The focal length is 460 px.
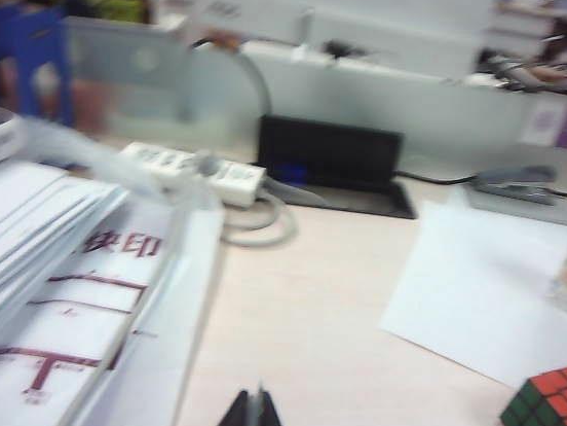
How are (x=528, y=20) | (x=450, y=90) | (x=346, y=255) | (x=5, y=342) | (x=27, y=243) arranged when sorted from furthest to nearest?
(x=528, y=20)
(x=450, y=90)
(x=346, y=255)
(x=27, y=243)
(x=5, y=342)

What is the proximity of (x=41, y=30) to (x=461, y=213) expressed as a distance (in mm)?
645

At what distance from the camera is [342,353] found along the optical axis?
0.453 m

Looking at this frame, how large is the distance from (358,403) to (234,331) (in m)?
0.135

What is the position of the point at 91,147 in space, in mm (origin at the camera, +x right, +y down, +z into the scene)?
(-247, -84, 613)

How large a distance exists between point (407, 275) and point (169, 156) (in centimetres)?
36.1

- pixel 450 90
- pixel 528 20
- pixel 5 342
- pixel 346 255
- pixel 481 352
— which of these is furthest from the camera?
pixel 528 20

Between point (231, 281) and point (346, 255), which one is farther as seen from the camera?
point (346, 255)

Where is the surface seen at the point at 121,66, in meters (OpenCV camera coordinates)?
(-0.248, -0.225, 0.729)

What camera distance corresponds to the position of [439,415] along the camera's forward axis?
40.7cm

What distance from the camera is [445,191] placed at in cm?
77.5

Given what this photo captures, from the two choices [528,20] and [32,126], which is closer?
[32,126]

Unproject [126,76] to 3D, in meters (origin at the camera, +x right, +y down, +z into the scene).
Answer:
(-0.244, -0.212, 0.738)

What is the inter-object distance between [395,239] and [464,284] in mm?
109

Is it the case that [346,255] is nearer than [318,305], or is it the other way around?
[318,305]

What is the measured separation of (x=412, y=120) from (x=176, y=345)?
542 millimetres

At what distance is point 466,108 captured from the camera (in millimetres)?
751

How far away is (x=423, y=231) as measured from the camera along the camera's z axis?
26.08 inches

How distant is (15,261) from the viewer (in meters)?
0.394

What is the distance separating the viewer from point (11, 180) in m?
0.481

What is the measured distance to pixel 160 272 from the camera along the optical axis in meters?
0.469

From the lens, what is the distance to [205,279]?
0.483 m

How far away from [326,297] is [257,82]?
15.02 inches
